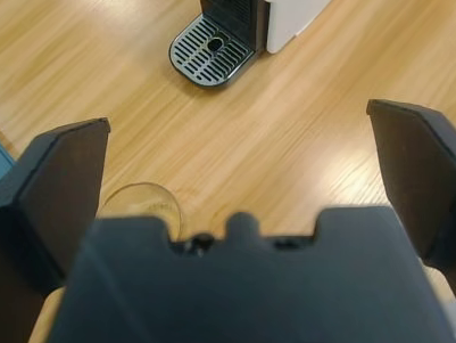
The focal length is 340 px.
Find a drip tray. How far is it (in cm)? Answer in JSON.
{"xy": [206, 52], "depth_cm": 38.9}
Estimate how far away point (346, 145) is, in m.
0.376
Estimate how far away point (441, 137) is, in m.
0.085
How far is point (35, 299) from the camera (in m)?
0.081
